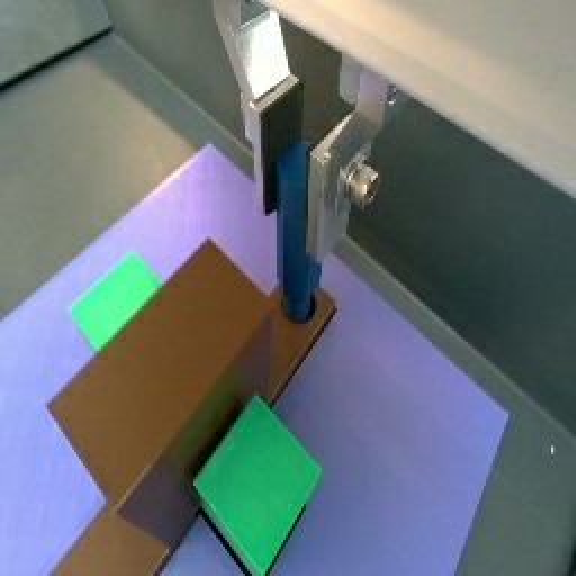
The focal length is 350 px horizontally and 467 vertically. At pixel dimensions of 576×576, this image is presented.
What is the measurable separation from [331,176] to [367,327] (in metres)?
0.105

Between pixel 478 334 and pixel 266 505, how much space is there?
0.214 meters

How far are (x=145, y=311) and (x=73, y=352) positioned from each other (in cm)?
10.3

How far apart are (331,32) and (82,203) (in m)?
0.279

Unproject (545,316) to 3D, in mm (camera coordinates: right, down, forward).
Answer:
(173, 14, 228)

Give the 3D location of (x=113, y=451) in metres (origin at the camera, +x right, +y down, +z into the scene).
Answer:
(-0.043, 0.032, 0.090)

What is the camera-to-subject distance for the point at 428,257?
264 millimetres

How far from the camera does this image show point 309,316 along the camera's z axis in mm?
191

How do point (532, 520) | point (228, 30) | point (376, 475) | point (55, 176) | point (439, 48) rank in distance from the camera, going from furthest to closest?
point (55, 176) → point (532, 520) → point (376, 475) → point (228, 30) → point (439, 48)

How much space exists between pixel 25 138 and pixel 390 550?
0.378m

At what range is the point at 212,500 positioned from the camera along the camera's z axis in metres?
0.108

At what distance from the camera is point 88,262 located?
0.205 meters

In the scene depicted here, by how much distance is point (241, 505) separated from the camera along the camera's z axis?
0.109 metres

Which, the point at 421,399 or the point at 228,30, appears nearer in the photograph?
the point at 228,30

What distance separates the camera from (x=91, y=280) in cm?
20.1

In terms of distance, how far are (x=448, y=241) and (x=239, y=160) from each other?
189 mm

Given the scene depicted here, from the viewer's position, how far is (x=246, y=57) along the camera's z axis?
0.120m

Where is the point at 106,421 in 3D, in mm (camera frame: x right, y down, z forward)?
(-46, 27, 93)

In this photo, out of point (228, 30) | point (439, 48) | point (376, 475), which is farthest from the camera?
point (376, 475)

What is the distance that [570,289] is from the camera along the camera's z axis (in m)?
0.216

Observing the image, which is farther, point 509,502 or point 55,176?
point 55,176

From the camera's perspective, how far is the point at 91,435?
91 mm

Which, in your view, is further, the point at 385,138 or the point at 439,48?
the point at 385,138
